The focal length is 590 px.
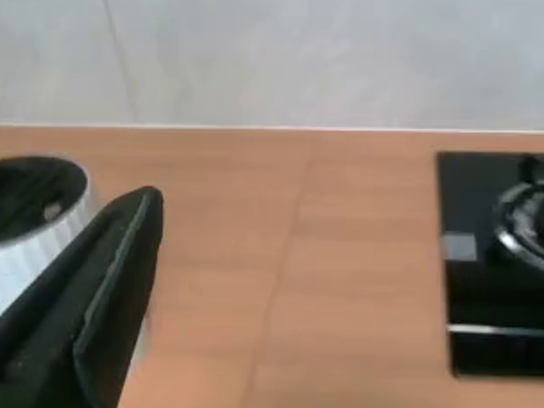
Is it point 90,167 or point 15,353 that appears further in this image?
point 90,167

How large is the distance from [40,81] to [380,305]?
72.1 centimetres

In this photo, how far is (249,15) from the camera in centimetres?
88.6

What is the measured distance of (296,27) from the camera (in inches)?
34.79

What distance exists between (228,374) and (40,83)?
68.6cm

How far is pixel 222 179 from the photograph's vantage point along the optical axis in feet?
2.829

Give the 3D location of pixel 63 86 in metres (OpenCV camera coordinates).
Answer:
(-0.344, -0.194, 1.034)

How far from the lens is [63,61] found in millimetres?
1005

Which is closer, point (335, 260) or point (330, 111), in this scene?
point (335, 260)

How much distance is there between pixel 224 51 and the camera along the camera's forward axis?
931 millimetres

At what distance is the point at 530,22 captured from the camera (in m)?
0.805

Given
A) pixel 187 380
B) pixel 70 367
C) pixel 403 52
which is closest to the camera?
pixel 70 367

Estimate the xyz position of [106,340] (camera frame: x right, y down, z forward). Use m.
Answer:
(-0.028, 0.023, 0.102)

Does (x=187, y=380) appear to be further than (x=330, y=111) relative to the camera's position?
No

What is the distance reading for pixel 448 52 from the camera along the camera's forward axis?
0.856m

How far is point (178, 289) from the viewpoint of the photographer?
0.677m

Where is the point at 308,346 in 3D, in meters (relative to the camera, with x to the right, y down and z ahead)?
(0.038, 0.144, 0.586)

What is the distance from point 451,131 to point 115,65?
1.815 ft

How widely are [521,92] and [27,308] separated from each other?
2.943 feet

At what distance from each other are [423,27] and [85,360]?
83.4 centimetres

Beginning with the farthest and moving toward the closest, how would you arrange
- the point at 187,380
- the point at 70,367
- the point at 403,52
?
the point at 403,52 → the point at 187,380 → the point at 70,367

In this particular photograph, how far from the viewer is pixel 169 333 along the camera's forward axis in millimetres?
622

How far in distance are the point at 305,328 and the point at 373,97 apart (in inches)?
17.78
